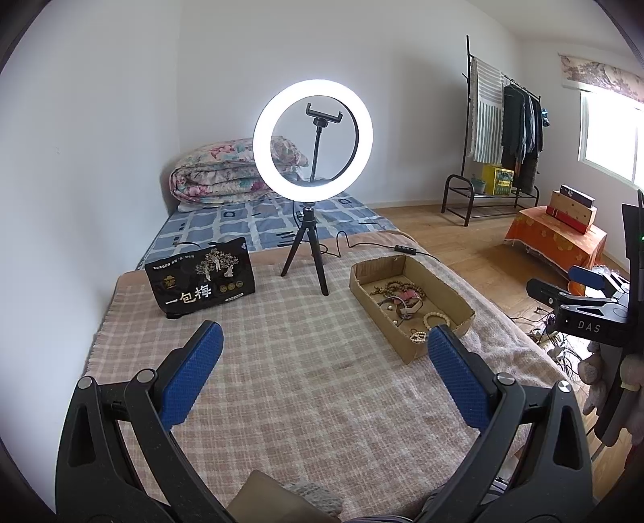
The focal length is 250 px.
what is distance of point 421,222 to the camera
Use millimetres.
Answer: Maybe 1881 mm.
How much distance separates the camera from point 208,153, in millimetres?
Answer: I'd say 1082 mm.
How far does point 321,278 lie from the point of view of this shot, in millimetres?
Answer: Around 587 mm.
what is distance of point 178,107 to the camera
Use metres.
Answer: That's 1.250 m.
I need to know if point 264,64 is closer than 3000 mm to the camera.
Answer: yes
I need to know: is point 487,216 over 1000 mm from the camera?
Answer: yes
